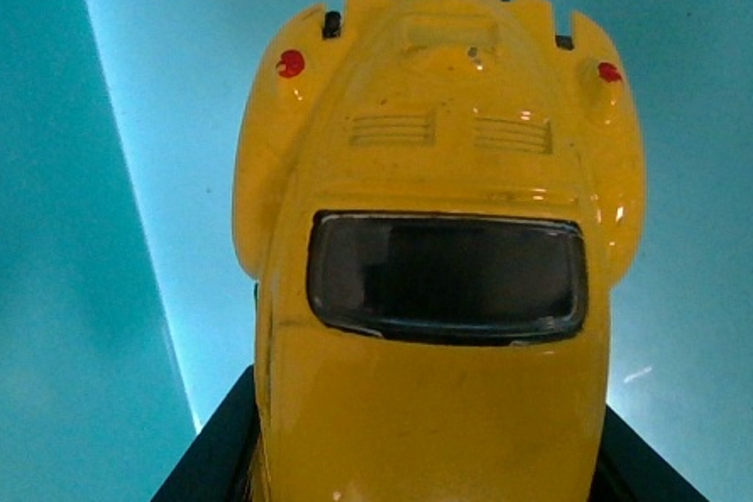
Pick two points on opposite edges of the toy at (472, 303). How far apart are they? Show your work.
Real size ≈ 3.6 cm
Opposite edges: (258, 303), (608, 303)
Apparent size = 608 − 258 = 350 px
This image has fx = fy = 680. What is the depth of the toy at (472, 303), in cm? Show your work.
Depth = focal length × real size ÷ apparent size = 680 × 3.6 ÷ 350 = 7.0 cm
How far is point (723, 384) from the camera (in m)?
0.17
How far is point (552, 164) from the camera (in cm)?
6.8
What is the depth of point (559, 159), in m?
0.07
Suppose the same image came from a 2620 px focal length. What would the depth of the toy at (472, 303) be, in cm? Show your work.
Depth = focal length × real size ÷ apparent size = 2620 × 3.6 ÷ 350 = 26.9 cm
